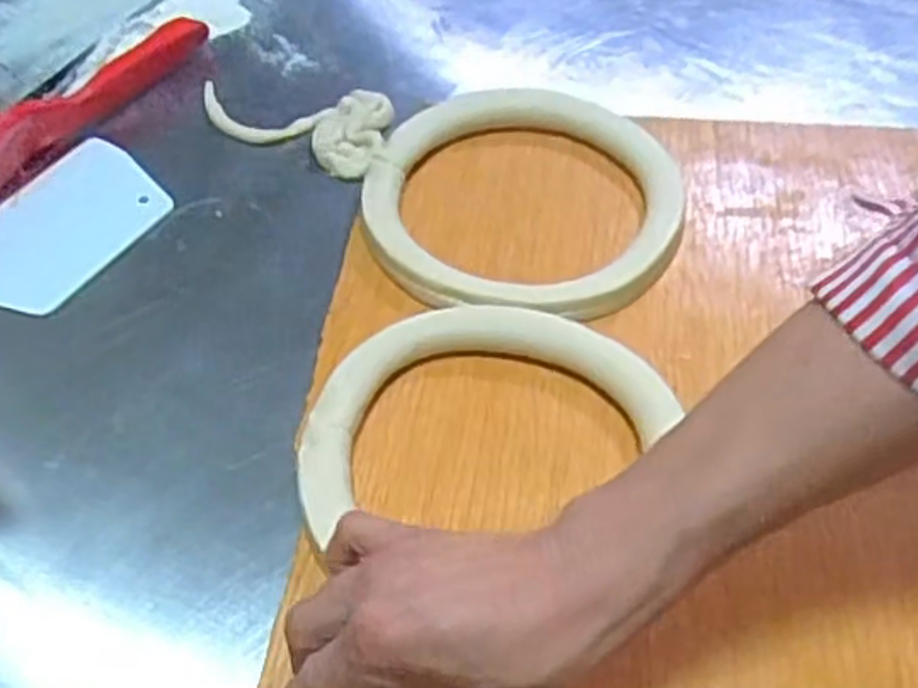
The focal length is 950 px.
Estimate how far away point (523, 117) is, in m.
0.569
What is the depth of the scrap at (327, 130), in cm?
65.0
